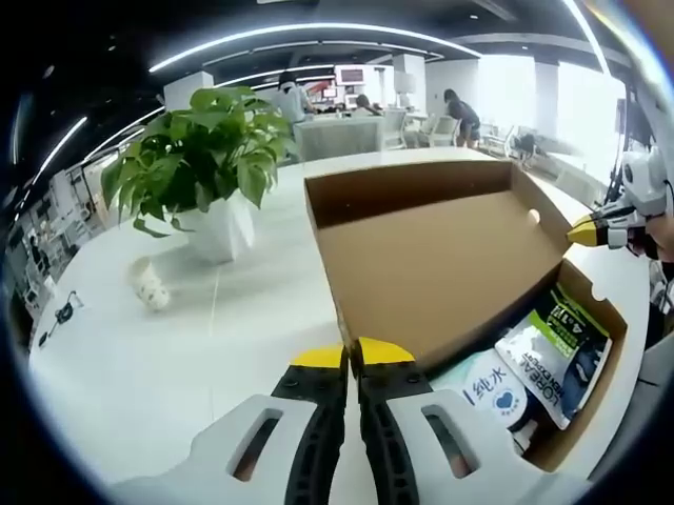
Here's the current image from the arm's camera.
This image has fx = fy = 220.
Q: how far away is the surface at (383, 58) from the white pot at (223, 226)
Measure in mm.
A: They're about 6773 millimeters apart.
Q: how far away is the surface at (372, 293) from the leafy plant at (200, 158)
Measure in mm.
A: They're about 287 millimeters apart.
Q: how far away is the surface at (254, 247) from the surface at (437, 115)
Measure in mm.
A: They're about 2929 millimeters apart.
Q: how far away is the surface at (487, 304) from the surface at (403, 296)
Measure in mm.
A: They're about 78 millimeters apart.
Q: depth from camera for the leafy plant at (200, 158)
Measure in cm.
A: 24.9 centimeters, roughly.
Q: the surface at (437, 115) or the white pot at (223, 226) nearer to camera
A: The white pot at (223, 226) is closer to the camera.
